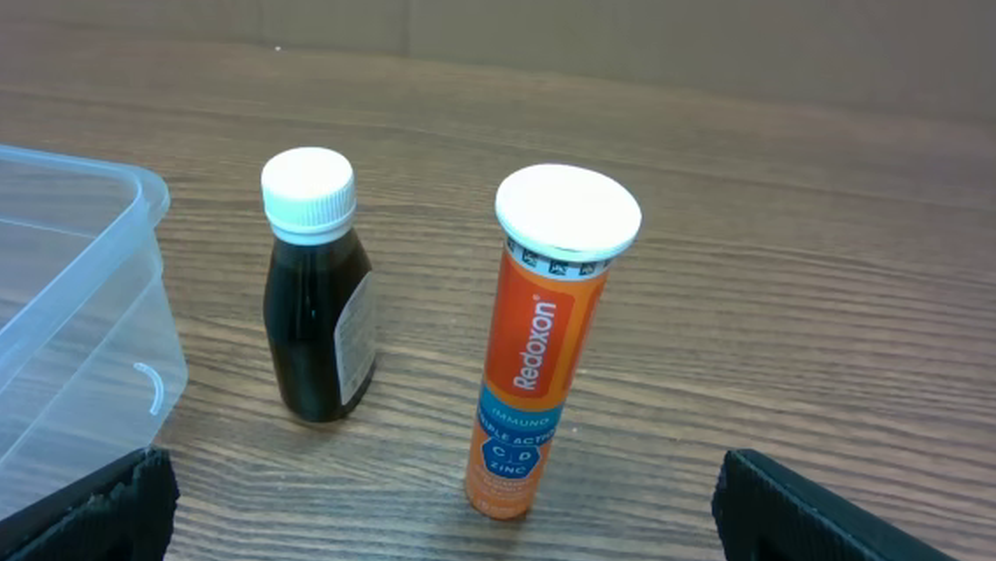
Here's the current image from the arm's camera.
Sharing only one half of the picture, right or left, which half would mostly leave out the dark bottle at (320, 300)?
right
If the photo were rotated a quarter turn counterclockwise, would the dark bottle at (320, 300) end up nearer the top or bottom?
bottom
